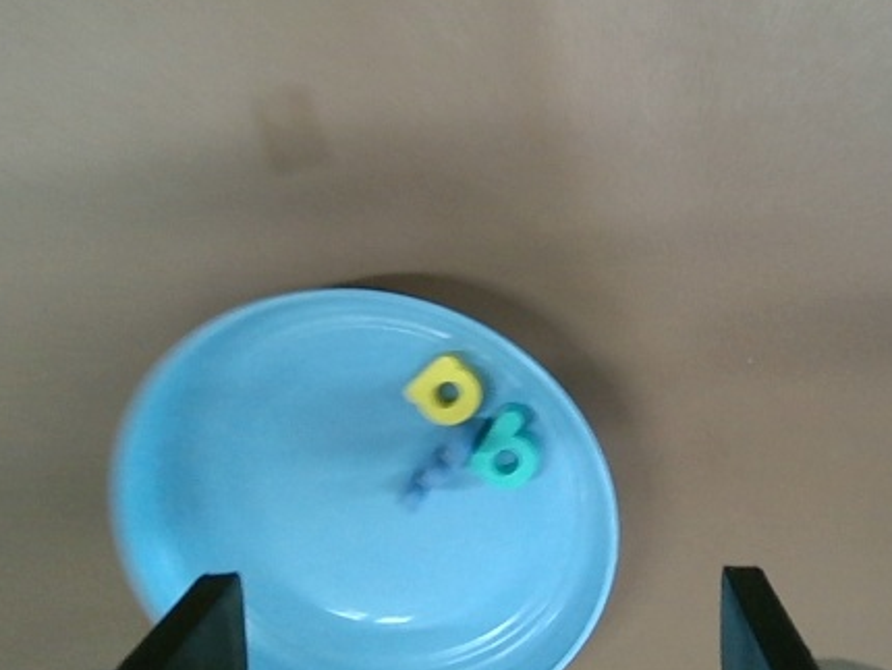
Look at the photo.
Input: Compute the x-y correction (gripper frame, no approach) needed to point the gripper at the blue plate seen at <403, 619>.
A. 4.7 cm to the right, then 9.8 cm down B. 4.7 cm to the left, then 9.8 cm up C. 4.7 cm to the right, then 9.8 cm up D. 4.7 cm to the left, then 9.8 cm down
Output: D.
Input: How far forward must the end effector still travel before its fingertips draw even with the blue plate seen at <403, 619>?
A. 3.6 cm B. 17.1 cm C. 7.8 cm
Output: B.
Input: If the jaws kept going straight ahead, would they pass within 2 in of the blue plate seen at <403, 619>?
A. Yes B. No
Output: B.
